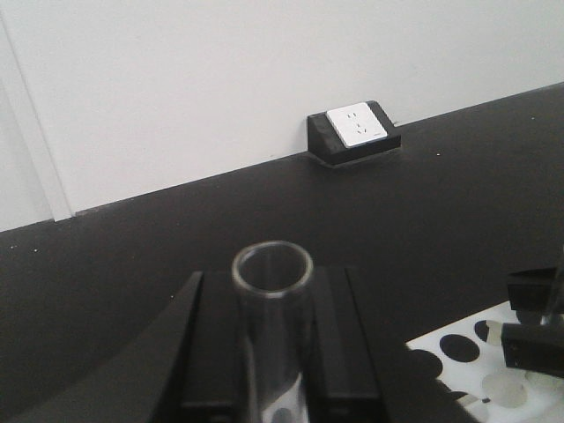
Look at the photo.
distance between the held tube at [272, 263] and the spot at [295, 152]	0.718 m.
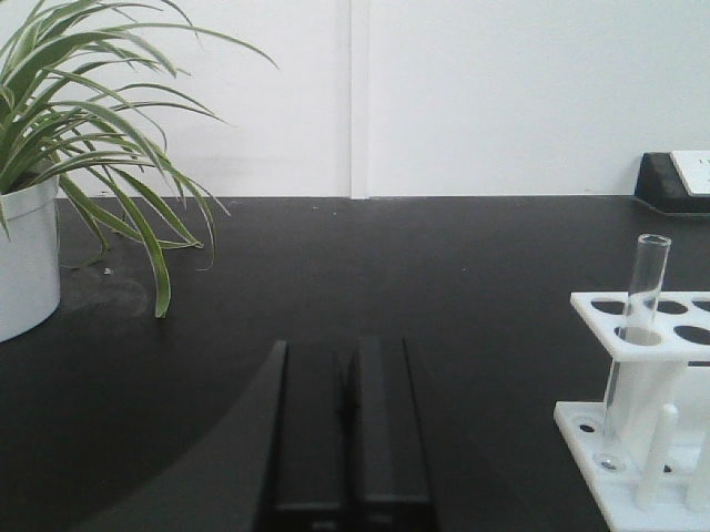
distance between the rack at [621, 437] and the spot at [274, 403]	0.320 m.
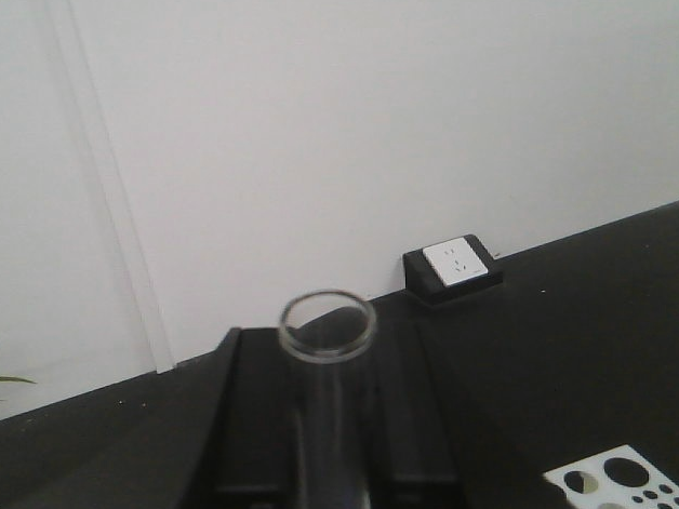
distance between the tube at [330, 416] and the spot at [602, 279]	0.923 m.
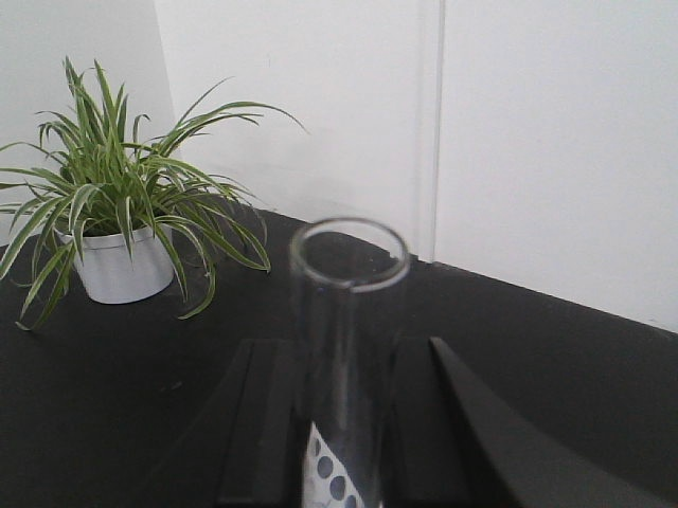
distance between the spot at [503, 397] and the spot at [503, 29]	0.491 m.
